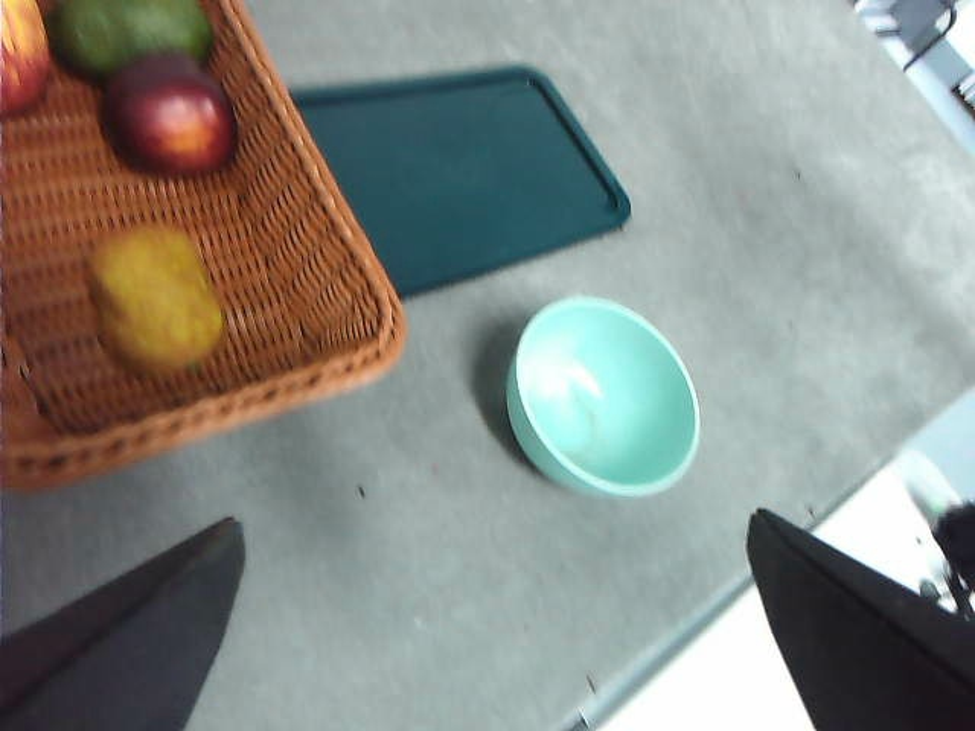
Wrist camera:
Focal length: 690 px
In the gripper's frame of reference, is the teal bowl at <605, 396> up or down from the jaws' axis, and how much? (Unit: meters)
0.109 m down

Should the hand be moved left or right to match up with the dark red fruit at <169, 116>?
Left

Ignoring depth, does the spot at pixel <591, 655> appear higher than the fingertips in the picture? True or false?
False

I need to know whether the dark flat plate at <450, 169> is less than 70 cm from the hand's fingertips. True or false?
True

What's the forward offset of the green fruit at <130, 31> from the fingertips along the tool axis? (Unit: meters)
0.298 m

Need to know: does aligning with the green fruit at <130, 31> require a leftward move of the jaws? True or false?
True

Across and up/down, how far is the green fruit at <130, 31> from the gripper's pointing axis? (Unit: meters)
0.195 m to the left; 0.109 m up

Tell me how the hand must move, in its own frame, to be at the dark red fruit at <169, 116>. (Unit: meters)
0.167 m to the left; 0.066 m up; 0.267 m forward

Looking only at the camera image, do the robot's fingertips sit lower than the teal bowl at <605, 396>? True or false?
True

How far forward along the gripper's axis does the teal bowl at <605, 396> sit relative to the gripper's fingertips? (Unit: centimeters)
31.8 cm

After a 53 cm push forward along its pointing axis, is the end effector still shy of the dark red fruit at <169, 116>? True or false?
False

